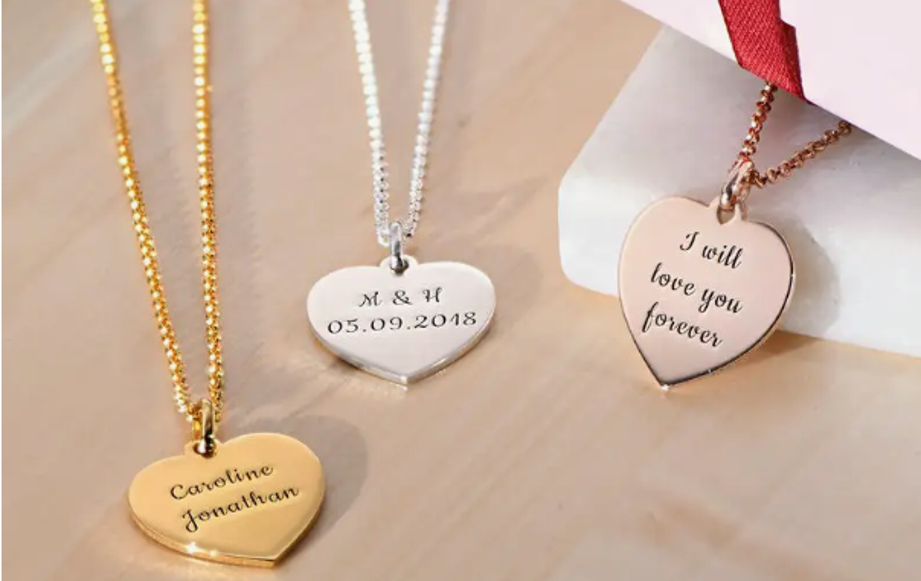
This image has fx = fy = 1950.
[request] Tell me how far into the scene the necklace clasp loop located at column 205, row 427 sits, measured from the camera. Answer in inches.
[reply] 7.9 inches
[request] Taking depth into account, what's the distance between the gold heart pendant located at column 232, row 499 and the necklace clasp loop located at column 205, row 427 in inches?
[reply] 0.4 inches
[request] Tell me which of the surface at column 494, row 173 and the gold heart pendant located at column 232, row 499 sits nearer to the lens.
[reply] the gold heart pendant located at column 232, row 499
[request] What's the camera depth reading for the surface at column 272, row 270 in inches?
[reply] 8.7 inches
